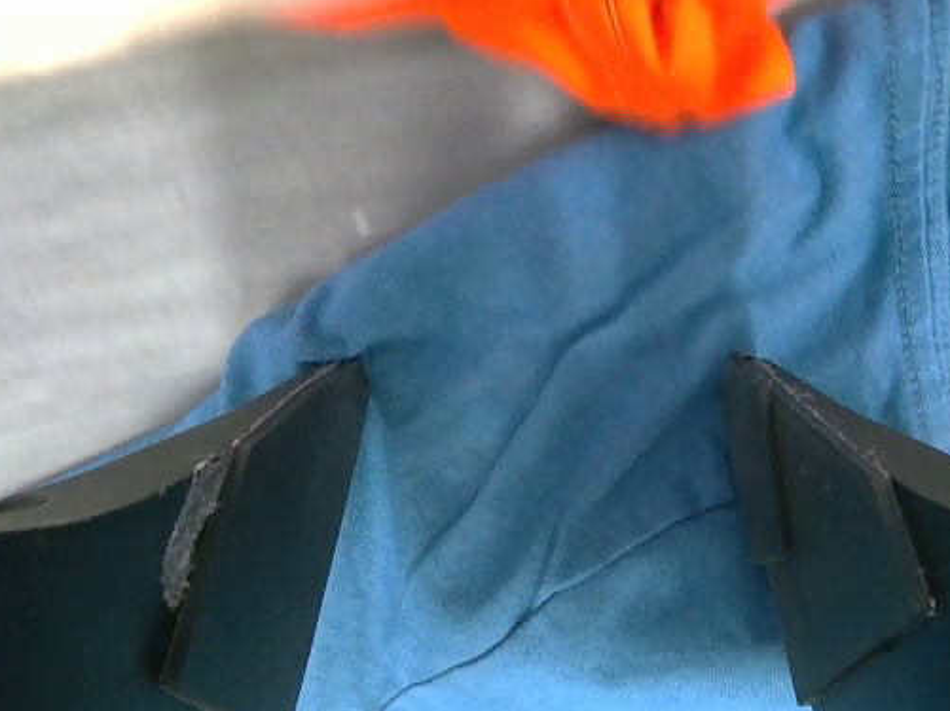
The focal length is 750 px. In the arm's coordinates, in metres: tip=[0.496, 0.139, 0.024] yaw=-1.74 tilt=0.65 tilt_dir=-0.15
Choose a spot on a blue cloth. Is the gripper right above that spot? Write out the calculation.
Blue cloth: at (901, 236)
Where the gripper would land: (542, 376)
Offset right in the image ≈ 0.065 m
Offset up in the image ≈ 0.030 m
Image right, in the arm's axes = (cos(yaw), sin(yaw)) = (cos(-1.74), sin(-1.74)) = (-0.168, -0.986)
Image up, in the arm's axes = (-sin(yaw), cos(yaw)) = (0.986, -0.168)
Move = offset right * image right + offset up * image up = 0.065 * (-0.168, -0.986) + 0.030 * (0.986, -0.168) = (0.019, -0.069) m
New position = tip + move = (0.496, 0.139) + (0.019, -0.069) = (0.515, 0.070) m
Length of the move = sqrt(0.019^2 + (-0.069)^2) = 0.072 m
Lined up (within 0.02 m)? 0.072 >= 0.02, so no
